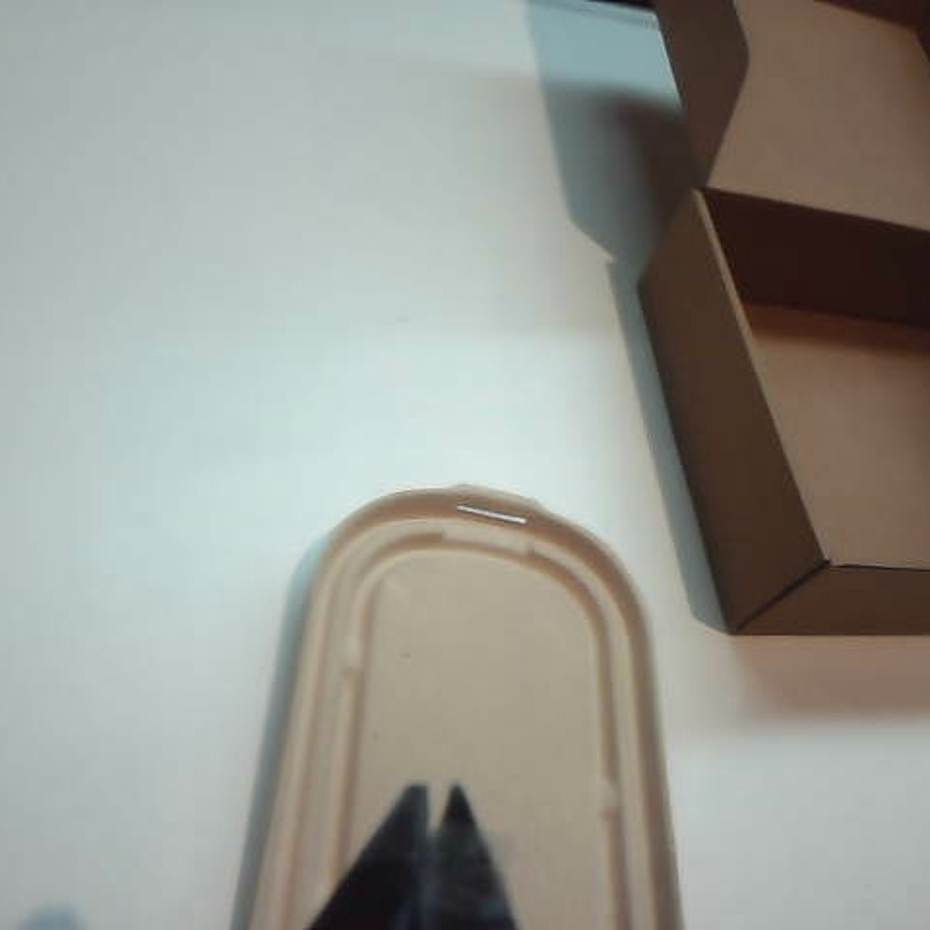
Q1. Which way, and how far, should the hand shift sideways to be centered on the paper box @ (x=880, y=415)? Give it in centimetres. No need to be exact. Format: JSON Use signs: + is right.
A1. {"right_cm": 19}

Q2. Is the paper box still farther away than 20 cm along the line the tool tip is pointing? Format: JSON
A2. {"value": true}

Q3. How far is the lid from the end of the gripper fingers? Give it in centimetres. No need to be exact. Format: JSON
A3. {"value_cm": 20}

